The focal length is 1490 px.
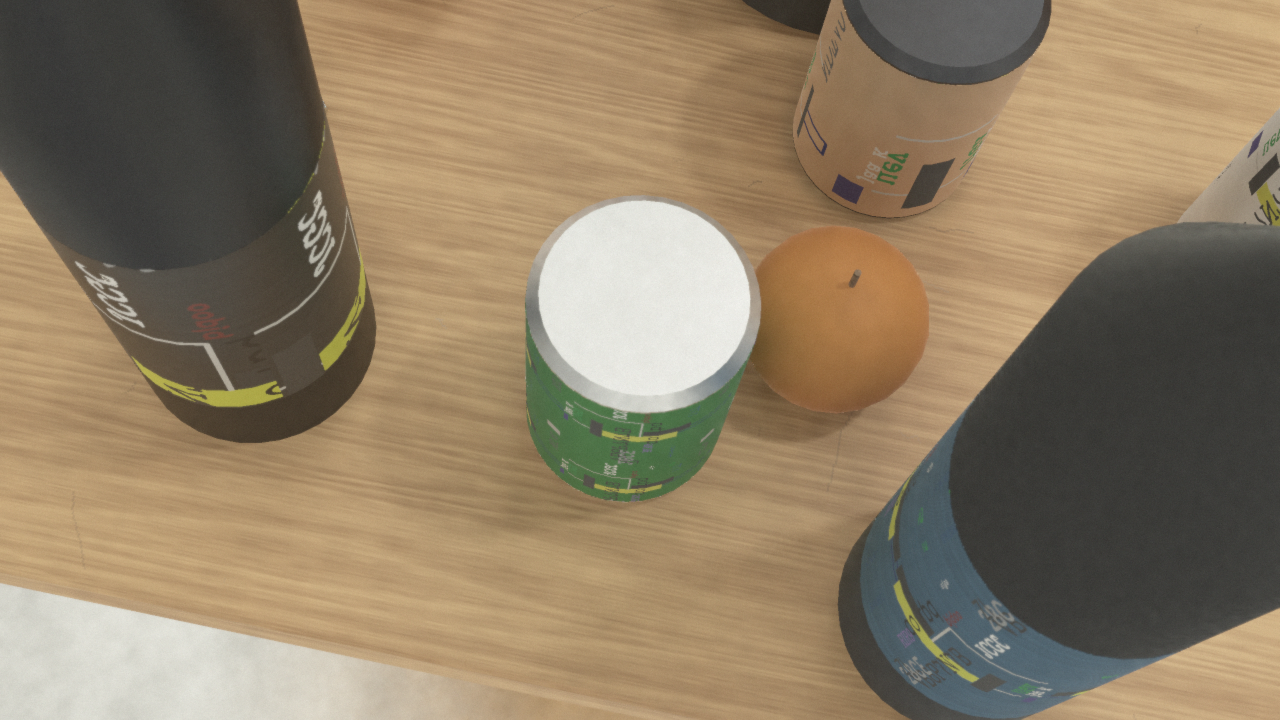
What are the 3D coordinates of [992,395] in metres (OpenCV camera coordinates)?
(0.088, 0.009, 0.372)

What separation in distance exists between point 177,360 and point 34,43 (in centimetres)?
16.8

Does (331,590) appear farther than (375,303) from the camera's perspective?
No

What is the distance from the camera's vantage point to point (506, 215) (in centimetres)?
59.1

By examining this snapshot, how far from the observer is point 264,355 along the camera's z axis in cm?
47.8

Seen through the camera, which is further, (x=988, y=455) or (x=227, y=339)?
(x=227, y=339)

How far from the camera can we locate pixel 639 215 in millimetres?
473

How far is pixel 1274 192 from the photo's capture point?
514 mm

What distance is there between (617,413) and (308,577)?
150mm

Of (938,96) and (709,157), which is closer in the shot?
(938,96)

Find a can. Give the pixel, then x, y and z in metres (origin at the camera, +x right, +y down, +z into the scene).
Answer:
(909, 96), at (0.093, -0.091, 0.515)

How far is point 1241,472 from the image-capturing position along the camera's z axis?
295 millimetres

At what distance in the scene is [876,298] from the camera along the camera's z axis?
0.521 meters

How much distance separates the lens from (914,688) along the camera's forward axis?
497 mm

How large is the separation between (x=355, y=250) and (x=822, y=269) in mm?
161

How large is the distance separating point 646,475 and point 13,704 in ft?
3.320

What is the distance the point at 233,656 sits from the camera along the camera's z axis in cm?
134.8

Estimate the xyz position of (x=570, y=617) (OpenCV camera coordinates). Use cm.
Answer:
(-2.5, 9.3, 53.6)
